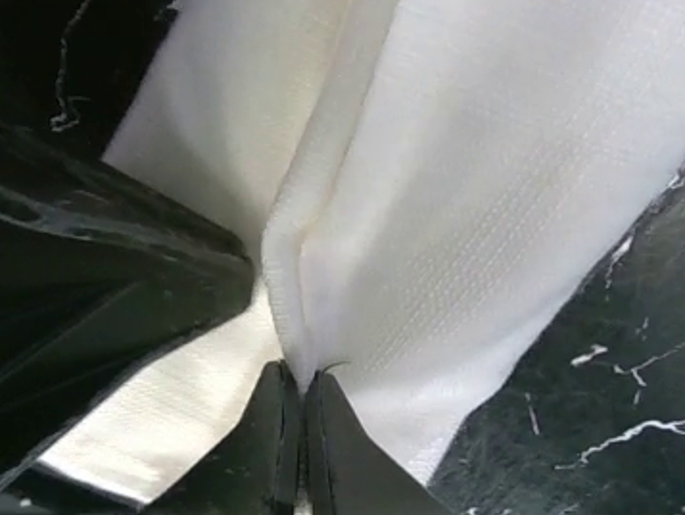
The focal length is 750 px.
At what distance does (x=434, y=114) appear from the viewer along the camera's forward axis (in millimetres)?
133

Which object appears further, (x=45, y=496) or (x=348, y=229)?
(x=45, y=496)

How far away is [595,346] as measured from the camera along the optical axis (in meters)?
0.177

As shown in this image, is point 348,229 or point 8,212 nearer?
point 8,212

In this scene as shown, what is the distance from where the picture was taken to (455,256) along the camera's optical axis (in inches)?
5.59

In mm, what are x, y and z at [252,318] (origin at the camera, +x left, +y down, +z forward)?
(20, 13, 164)

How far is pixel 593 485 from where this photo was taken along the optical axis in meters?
0.202

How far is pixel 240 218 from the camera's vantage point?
154mm

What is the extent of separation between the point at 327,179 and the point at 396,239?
0.055 feet

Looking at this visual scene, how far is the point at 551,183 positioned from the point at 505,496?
0.106m

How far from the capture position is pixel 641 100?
131 millimetres

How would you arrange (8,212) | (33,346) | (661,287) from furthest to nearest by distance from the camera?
(661,287), (33,346), (8,212)

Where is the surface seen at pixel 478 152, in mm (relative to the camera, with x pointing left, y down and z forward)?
(-24, -18, 135)

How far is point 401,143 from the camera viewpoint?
0.135m

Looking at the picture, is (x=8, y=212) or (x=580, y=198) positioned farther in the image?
(x=580, y=198)

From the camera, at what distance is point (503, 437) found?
7.70 inches

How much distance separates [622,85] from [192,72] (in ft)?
0.253

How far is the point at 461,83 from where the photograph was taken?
131 mm

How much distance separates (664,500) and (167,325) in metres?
0.146

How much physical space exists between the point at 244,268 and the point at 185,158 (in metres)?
0.025

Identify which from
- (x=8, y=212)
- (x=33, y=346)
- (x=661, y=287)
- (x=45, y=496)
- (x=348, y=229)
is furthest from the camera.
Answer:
(x=45, y=496)

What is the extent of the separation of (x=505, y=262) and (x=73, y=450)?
4.88 inches

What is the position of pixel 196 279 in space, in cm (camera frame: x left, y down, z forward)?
(2.8, 0.4, 14.1)
